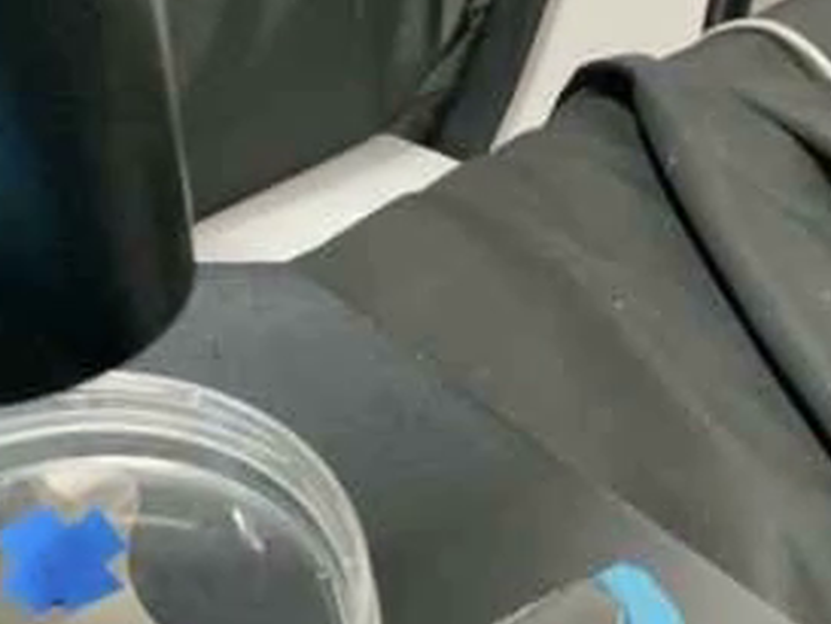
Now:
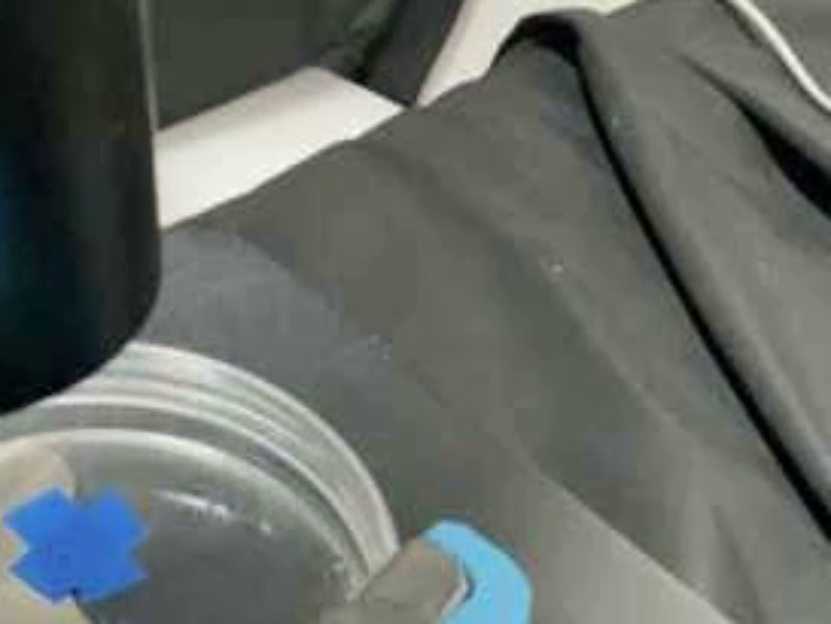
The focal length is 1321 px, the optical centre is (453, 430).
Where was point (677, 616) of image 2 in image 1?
[718, 603]
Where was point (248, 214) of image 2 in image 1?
[313, 261]
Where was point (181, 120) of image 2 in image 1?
[258, 190]
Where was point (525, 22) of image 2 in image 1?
[581, 72]
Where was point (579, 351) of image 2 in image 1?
[644, 384]
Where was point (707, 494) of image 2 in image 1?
[777, 518]
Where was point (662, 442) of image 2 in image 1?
[729, 469]
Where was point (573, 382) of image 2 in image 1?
[639, 413]
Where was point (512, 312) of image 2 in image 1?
[577, 349]
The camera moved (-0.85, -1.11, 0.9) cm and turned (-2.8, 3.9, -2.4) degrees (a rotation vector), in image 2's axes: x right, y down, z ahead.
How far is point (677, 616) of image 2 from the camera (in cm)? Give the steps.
In image 1: (718, 603)
Lens distortion: small
With the camera's turn undone = (718, 603) rotated by (2.8, -3.9, 2.4) degrees = (618, 545)
Parallax in y = 545 - 616 = -71 px
Pixels from centre = 545 - 430 = 115 px
Depth = (focal length × move down - pixels from centre × move ahead) / parallax = (1321 × (-1.11) - 115 × 0.9) / (-71) = (-1466.31 - 103.5) / (-71) = -1569.81 / (-71) = 22.1 cm
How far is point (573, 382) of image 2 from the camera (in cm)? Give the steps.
In image 1: (639, 413)
Lens distortion: small
With the camera's turn undone = (639, 413) rotated by (2.8, -3.9, 2.4) degrees = (550, 355)
Parallax in y = 355 - 382 = -27 px
Pixels from centre = 355 - 430 = -75 px
Depth = (focal length × move down - pixels from centre × move ahead) / parallax = (1321 × (-1.11) - (-75) × 0.9) / (-27) = (-1466.31 - (-67.5)) / (-27) = -1398.81 / (-27) = 51.8 cm
